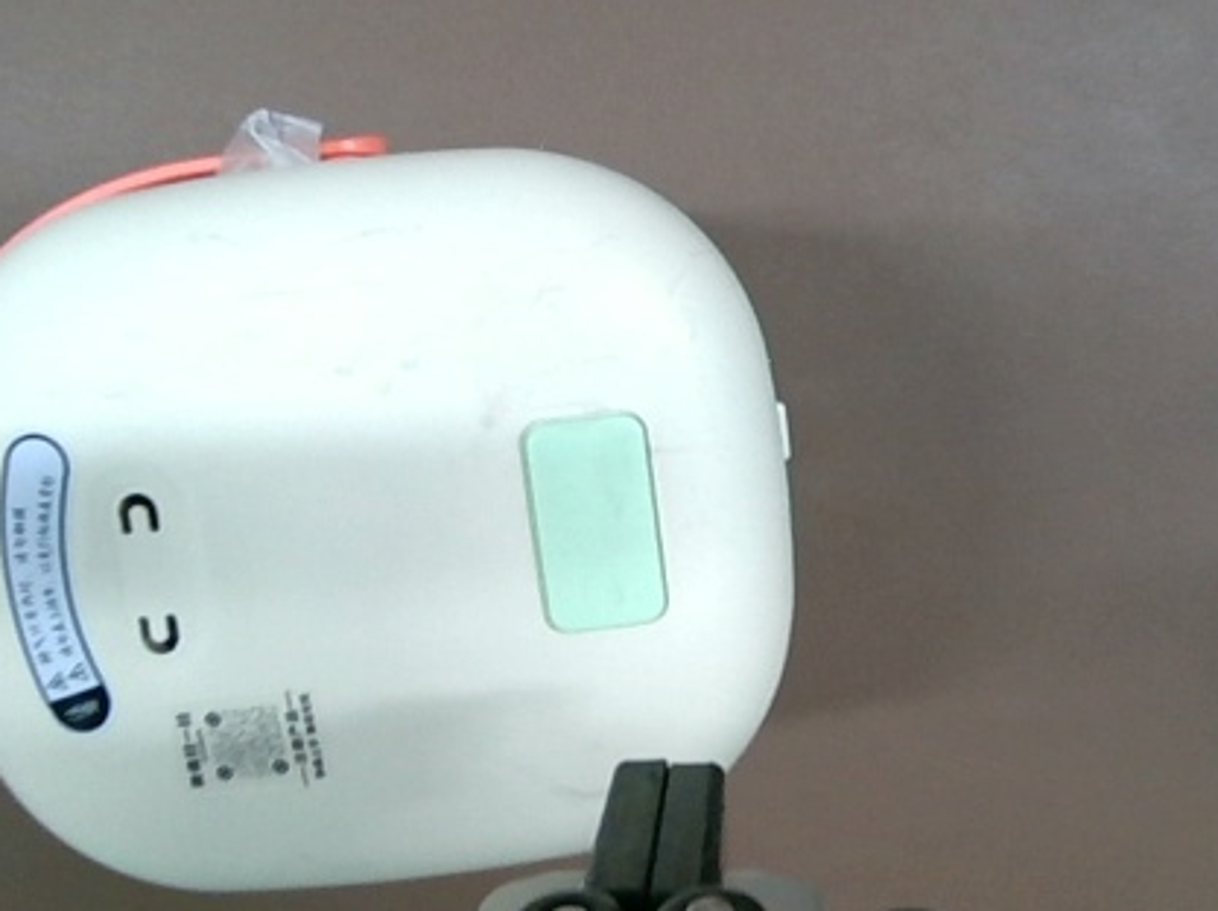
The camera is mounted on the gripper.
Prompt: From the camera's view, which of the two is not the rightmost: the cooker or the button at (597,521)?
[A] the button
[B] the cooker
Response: B

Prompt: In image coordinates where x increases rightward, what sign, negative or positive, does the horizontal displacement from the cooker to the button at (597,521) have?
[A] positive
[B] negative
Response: A

